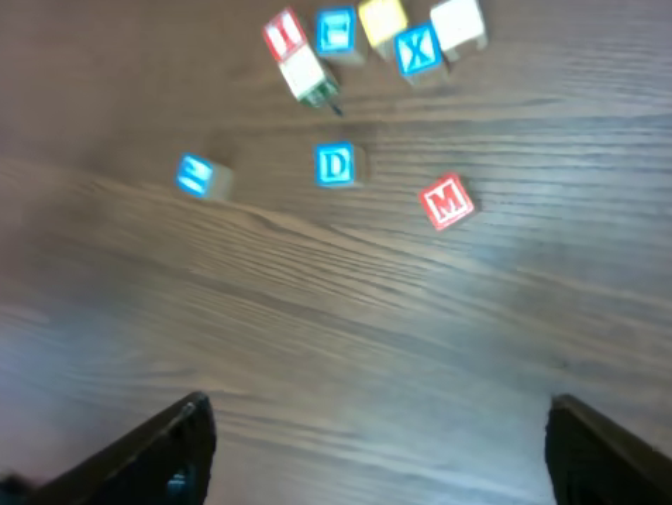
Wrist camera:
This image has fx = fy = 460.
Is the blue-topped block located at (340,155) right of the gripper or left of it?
left
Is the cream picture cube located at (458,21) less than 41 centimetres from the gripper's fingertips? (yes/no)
yes
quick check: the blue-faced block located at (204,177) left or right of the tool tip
left
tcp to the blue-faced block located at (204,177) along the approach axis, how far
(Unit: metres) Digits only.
0.299
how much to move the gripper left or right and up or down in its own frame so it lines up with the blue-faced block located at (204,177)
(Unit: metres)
0.146 left; 0.030 down
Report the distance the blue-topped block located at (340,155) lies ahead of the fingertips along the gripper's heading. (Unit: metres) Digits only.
0.264
